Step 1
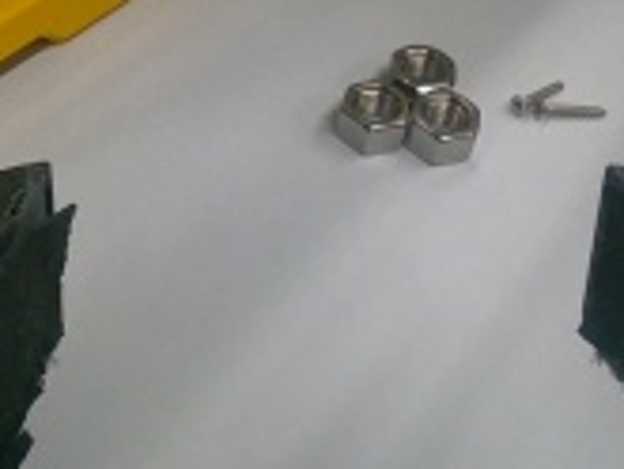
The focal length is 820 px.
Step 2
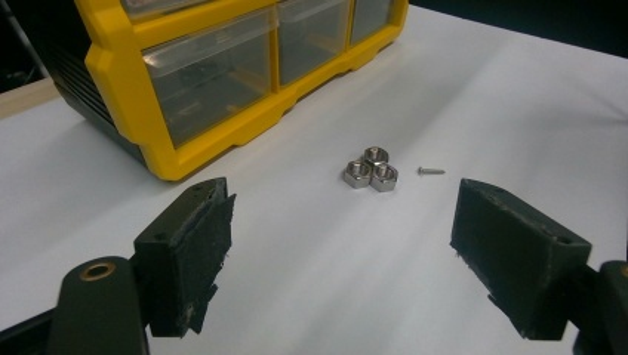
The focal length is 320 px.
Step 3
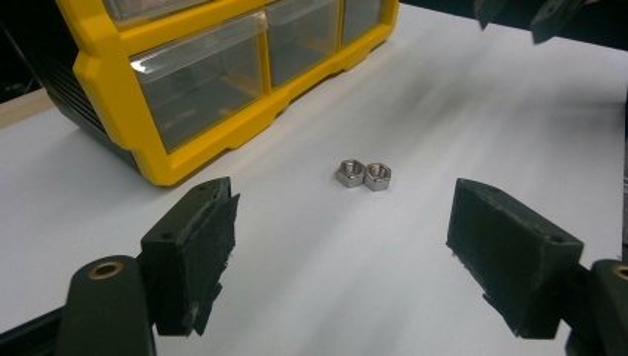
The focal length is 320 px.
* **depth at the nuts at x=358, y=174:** 26.2 cm
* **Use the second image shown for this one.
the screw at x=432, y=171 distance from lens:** 28.3 cm
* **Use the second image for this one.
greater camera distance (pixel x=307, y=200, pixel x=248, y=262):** pixel x=307, y=200
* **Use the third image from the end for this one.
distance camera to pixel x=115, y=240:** 22.7 cm
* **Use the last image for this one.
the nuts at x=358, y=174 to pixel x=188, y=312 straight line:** 20.5 cm
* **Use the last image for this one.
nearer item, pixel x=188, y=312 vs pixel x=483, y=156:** pixel x=188, y=312
